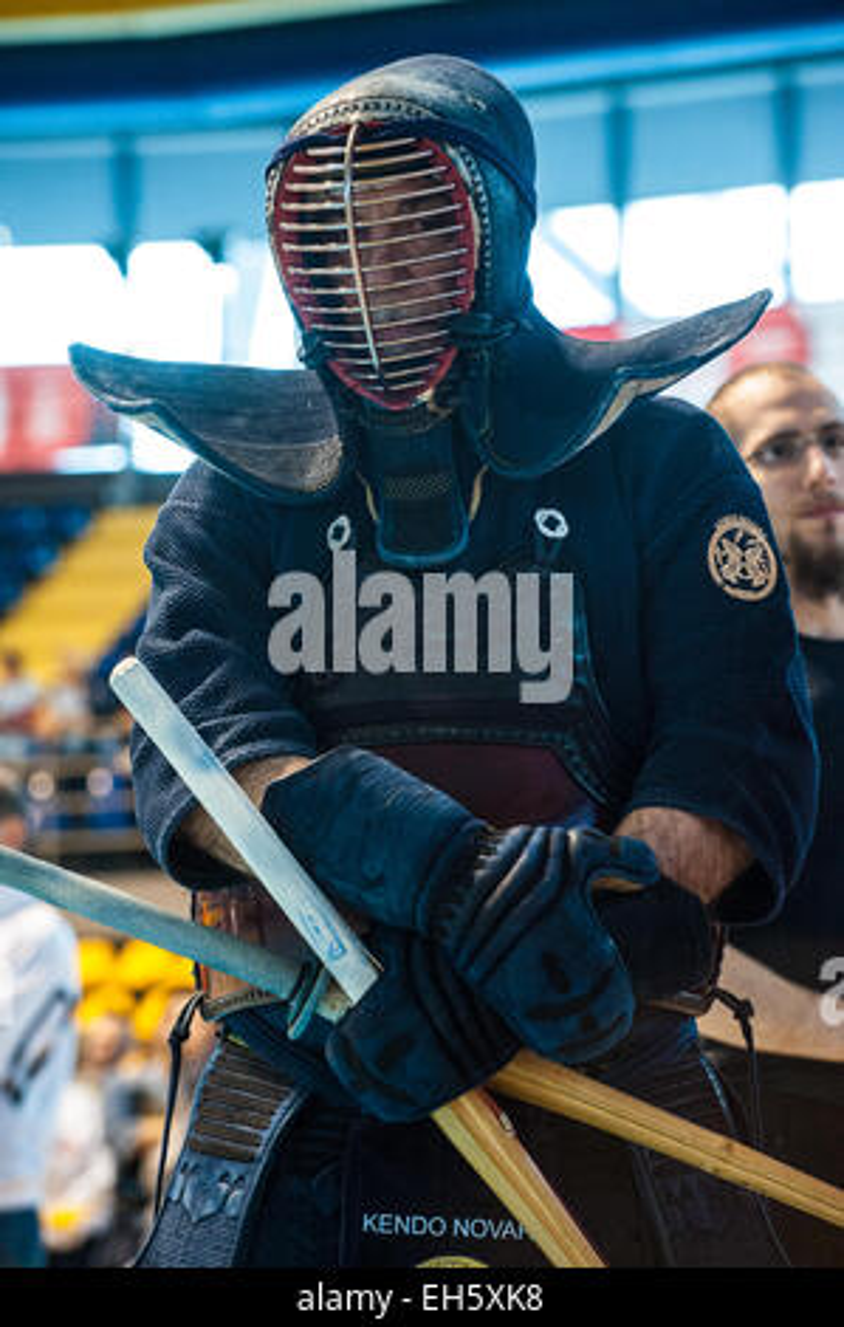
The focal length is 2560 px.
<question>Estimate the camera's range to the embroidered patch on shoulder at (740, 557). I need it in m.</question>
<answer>2.06m</answer>
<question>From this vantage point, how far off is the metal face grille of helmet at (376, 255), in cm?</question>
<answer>208cm</answer>
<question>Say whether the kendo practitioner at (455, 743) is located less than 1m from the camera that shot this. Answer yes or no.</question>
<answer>no</answer>
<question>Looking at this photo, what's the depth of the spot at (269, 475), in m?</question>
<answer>2.12m</answer>
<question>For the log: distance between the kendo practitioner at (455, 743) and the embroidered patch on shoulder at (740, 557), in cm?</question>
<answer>27cm</answer>
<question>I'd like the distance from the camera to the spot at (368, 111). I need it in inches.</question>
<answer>81in</answer>
